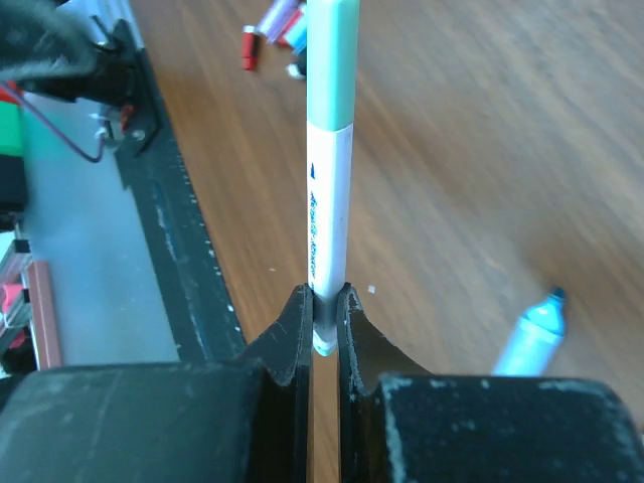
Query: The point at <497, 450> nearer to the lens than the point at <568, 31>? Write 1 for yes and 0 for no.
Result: 1
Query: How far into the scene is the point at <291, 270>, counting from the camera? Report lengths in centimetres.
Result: 36.5 cm
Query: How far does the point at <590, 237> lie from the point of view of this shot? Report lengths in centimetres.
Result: 22.5 cm
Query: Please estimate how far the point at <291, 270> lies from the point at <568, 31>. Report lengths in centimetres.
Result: 26.6 cm
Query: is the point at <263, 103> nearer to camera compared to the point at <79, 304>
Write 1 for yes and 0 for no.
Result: 1
